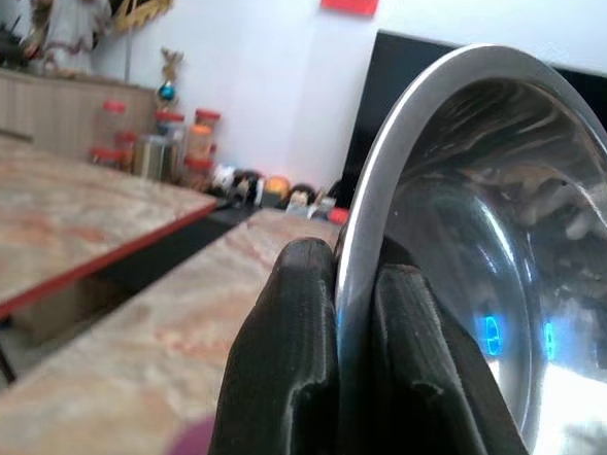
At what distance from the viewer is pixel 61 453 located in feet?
0.934

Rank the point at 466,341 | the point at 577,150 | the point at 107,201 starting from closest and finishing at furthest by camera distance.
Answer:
the point at 466,341, the point at 577,150, the point at 107,201

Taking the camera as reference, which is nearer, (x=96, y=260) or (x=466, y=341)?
(x=466, y=341)

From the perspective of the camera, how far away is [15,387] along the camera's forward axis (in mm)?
332

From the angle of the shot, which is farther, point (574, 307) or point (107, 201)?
point (107, 201)

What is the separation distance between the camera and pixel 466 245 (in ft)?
0.507

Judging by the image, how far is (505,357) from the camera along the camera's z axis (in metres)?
0.165

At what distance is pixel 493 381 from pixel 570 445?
13.1cm

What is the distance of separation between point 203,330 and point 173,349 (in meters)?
0.045

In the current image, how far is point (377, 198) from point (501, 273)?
4.37 inches

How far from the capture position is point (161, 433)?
0.317 meters

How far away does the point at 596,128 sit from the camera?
0.138 meters

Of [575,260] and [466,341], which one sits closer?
[466,341]

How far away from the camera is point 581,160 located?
0.146 m

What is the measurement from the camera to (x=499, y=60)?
0.103 meters

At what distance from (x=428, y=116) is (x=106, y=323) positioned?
0.435m

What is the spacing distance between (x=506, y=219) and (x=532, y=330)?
0.159 feet

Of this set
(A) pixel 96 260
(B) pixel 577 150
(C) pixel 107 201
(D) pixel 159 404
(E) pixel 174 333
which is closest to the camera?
(B) pixel 577 150

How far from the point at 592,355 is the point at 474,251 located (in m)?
0.063

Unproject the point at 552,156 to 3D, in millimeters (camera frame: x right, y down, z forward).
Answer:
(89, -25, 147)

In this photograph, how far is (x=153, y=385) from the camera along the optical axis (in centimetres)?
36.5

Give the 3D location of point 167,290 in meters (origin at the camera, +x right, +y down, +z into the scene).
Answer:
(-0.171, 0.080, 0.524)

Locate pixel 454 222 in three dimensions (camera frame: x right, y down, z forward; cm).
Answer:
(5.5, -0.2, 15.0)
